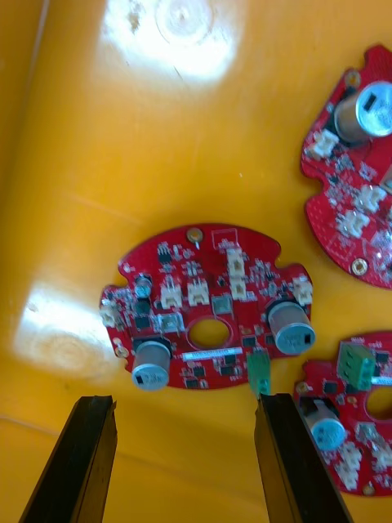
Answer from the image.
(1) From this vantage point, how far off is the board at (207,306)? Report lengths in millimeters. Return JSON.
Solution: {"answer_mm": 138}
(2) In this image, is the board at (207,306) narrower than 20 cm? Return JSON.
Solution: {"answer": true}
